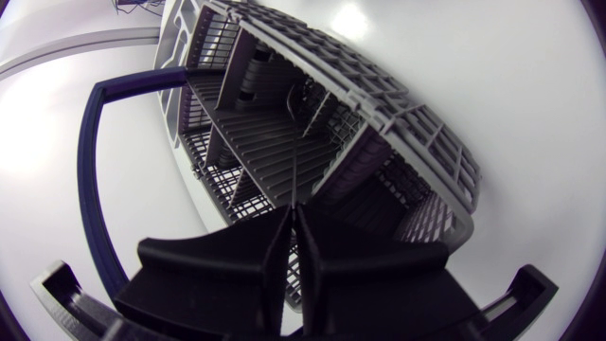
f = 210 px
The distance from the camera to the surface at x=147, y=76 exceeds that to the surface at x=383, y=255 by 9.7 cm.
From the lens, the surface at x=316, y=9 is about 19.5 cm away.
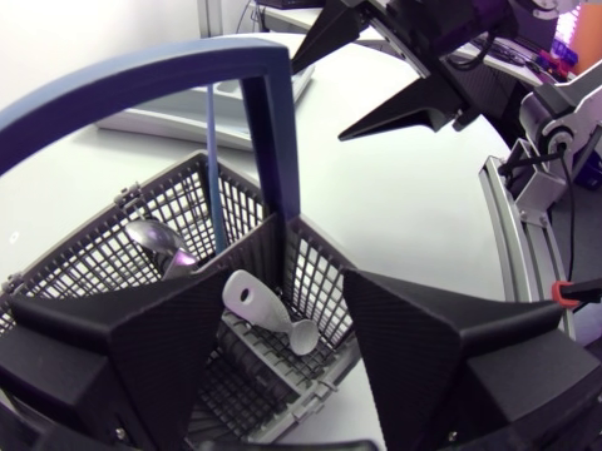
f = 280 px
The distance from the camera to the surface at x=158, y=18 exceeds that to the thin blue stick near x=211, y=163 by 53.5 cm.
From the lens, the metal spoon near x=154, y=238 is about 12.5 cm away.
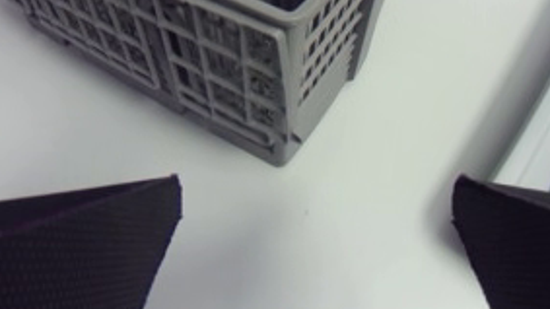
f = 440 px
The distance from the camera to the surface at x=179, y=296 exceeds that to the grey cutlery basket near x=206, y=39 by 5.8 cm.
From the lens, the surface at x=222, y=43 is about 14.0 cm away.
